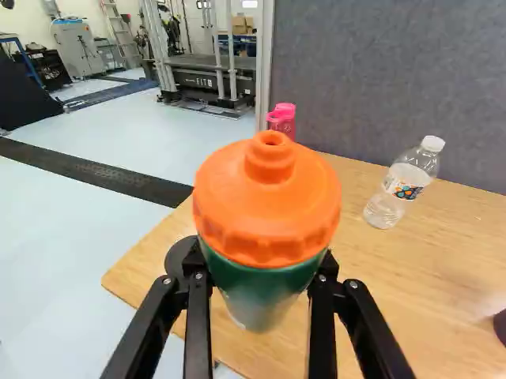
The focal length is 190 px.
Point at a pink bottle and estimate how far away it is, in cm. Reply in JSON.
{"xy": [280, 118], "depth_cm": 44.1}
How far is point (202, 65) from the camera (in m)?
2.393
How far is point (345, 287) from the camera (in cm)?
11.9
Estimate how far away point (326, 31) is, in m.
0.478
